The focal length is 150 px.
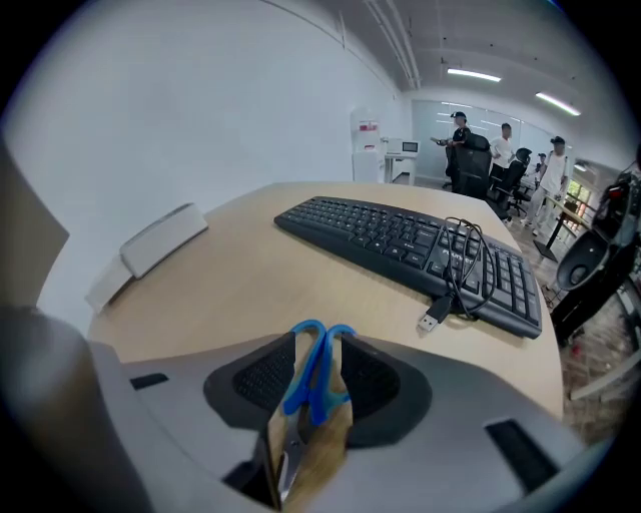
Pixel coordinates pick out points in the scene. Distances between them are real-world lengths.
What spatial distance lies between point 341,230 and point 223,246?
0.23 metres

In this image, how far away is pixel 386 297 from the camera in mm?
137

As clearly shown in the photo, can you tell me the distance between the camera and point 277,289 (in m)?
0.17

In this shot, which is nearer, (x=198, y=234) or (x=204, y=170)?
(x=198, y=234)

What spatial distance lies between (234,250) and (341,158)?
1.46 m

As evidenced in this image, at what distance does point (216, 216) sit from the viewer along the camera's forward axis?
0.47m

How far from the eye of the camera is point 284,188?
1.956 feet

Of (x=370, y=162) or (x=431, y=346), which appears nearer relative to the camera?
(x=431, y=346)

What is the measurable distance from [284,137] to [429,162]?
173.47 inches

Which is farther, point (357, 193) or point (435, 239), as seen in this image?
point (357, 193)

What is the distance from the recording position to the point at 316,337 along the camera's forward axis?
0.395ft

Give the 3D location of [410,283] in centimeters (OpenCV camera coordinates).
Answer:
(9.1, 2.3, 13.9)

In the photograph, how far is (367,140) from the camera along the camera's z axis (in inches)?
50.41

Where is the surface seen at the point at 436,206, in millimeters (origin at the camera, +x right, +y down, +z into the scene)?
(267, -122, 285)

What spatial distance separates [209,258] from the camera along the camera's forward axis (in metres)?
0.25

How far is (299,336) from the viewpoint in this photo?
0.12 metres

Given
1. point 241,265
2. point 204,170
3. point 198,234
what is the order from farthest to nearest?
point 204,170
point 198,234
point 241,265

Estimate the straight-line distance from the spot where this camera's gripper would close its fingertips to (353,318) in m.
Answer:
0.04

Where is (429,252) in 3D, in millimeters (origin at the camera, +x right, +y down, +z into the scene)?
(125, -8, 151)

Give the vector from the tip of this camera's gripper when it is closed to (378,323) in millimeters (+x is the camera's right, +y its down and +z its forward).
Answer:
(57, 1, 13)

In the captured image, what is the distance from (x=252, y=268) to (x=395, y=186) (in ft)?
1.57

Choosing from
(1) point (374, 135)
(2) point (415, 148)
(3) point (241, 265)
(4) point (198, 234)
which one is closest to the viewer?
(3) point (241, 265)

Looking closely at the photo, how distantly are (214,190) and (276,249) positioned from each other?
61.5 cm

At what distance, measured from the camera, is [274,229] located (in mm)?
293

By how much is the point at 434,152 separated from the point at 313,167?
13.689ft

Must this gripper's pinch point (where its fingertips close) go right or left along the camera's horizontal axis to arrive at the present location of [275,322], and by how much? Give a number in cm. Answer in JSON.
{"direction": "left", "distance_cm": 3.4}
